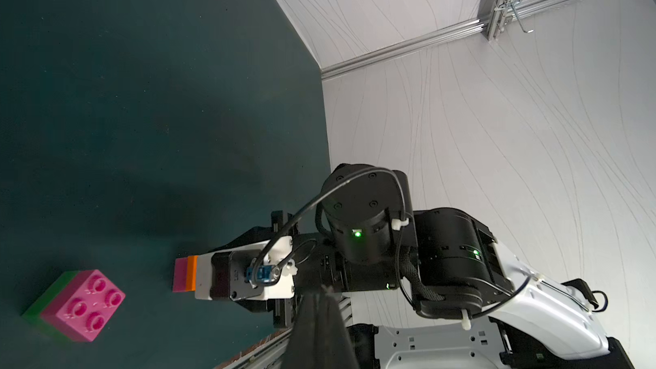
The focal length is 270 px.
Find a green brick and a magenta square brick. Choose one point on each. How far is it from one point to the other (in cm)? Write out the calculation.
Green brick: at (37, 308), depth ≈ 18.0 cm
Magenta square brick: at (80, 311), depth ≈ 17.8 cm
Offset across the image ≈ 3.0 cm
Depth offset = 18.0 - 17.8 = 0.2 cm
Total distance = √(offset across the image² + depth offset²) = √(3.0² + 0.2²) = 3.0 cm
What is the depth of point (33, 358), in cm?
18.2
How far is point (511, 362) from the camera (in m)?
0.38
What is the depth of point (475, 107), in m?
0.83
